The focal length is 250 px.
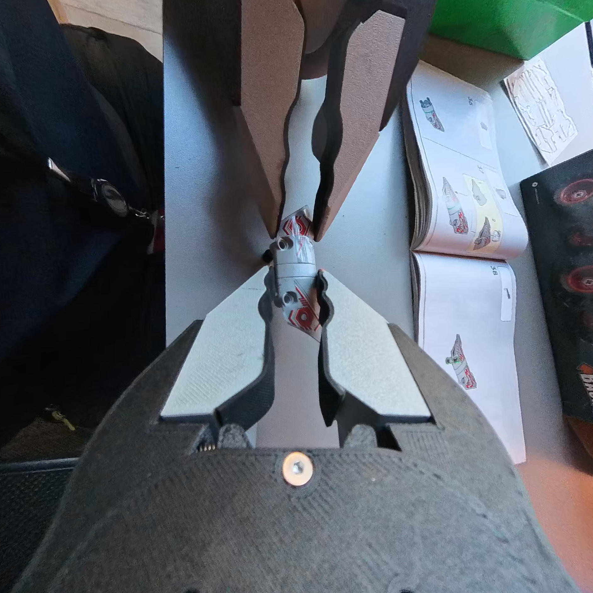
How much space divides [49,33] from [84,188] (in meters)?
0.102

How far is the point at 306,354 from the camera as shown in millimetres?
175

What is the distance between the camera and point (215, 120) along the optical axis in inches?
6.64

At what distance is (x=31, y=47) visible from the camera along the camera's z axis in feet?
0.508

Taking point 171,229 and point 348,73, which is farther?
point 171,229

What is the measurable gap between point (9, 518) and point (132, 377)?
130mm

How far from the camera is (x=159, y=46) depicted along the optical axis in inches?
35.34

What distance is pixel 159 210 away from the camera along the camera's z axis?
0.989ft

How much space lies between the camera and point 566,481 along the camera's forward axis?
26.3 cm

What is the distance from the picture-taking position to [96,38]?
0.303m

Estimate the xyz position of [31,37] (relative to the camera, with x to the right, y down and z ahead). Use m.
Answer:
(-0.164, -0.161, 0.155)

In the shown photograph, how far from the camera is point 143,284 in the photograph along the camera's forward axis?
27.6cm

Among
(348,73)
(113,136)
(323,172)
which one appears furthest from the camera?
(113,136)

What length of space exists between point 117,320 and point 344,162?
267 millimetres

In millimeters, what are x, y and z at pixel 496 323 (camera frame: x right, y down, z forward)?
(192, 26, 243)

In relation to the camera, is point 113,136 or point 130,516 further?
point 113,136

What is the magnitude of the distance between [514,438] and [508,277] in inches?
6.09

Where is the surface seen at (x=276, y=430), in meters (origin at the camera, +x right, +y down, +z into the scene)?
(-0.013, 0.086, 0.163)

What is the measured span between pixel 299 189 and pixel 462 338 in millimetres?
192

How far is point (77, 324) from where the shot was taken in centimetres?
23.0

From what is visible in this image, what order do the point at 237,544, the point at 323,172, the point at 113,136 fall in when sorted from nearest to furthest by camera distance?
the point at 237,544 → the point at 323,172 → the point at 113,136

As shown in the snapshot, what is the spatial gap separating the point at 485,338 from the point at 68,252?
35.6cm

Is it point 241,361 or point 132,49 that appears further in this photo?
point 132,49
